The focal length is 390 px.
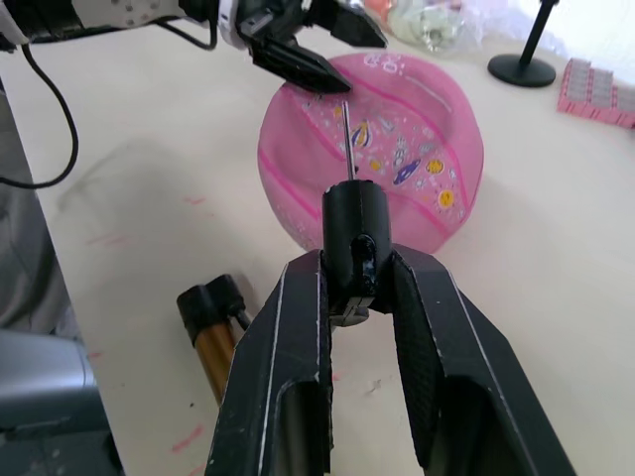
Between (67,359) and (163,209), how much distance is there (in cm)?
21.6

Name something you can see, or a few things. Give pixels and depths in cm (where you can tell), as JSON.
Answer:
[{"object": "ball", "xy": [386, 150], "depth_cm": 28.2}, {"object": "needle", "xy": [347, 140]}, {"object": "table", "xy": [556, 188]}, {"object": "hose", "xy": [356, 244], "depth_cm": 9.0}, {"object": "hand pump", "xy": [213, 331], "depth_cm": 27.1}]

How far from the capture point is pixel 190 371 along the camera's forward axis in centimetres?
27.9

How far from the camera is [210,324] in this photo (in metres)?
0.275

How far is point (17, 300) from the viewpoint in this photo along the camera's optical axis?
2.657 ft

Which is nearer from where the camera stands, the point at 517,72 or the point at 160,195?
the point at 160,195

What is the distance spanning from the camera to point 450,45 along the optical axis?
2.023ft

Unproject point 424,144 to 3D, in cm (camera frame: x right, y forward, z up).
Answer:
(7.3, 26.8, 6.2)

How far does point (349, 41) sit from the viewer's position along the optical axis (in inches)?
13.02

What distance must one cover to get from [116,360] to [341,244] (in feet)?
0.864

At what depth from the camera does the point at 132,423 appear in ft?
0.840

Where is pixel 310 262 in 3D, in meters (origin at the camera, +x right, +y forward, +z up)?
(-0.002, 0.093, -0.006)

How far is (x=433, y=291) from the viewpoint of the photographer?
73mm

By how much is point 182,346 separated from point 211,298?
0.137 feet

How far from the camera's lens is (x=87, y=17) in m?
0.277

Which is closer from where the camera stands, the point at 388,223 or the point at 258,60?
the point at 388,223

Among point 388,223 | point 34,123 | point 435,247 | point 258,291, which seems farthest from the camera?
point 34,123

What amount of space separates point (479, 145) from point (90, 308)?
0.323 meters
